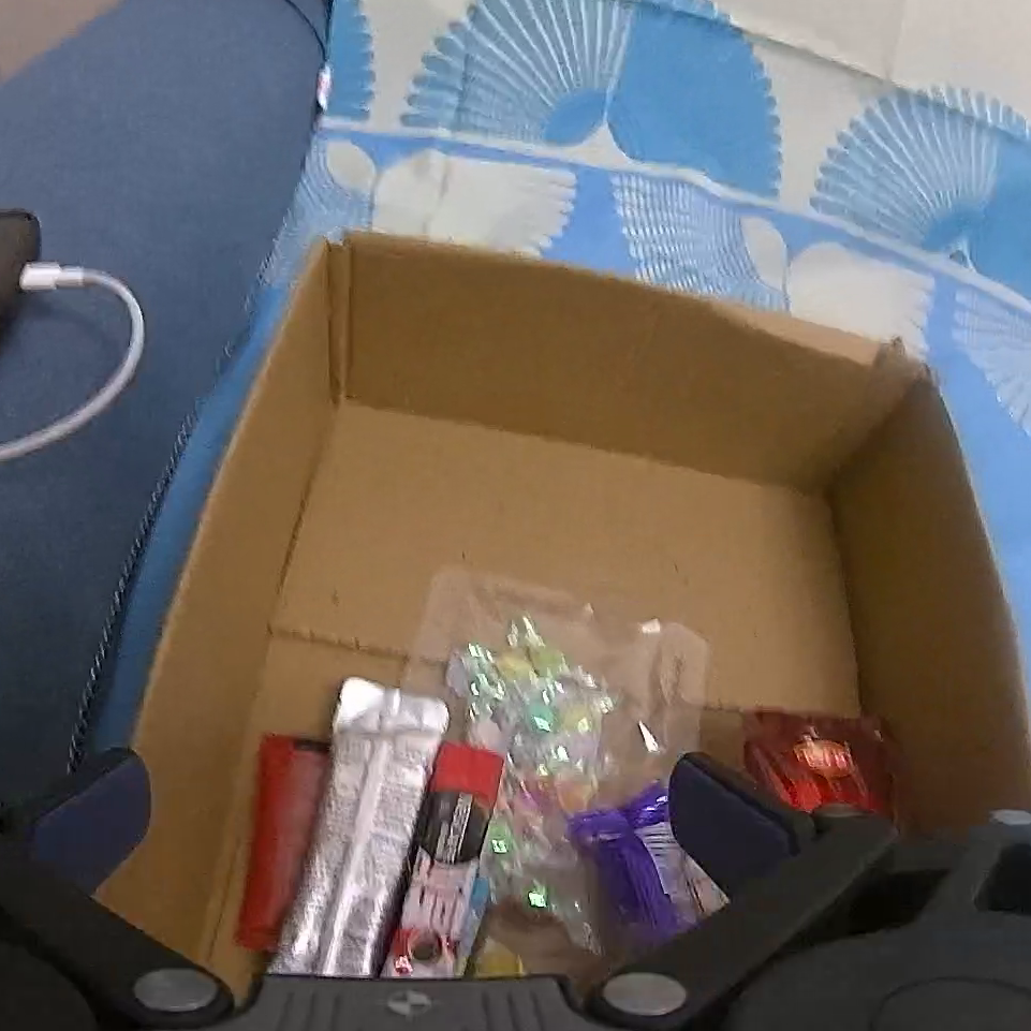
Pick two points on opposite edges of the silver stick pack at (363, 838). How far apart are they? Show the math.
Actual size ≈ 3.5 cm
Edges: (315, 826), (411, 851)
Size in pixels = √((411 - 315)² + (851 - 826)²) = 99 px
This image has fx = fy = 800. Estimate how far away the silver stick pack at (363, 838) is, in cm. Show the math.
Depth = focal length · actual size / size in pixels = 800 · 3.5 / 99 = 28.3 cm
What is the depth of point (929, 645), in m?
0.28
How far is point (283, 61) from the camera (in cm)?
44.6
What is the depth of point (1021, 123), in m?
0.42
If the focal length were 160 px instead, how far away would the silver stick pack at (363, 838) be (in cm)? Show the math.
Depth = focal length · actual size / size in pixels = 160 · 3.5 / 99 = 5.7 cm
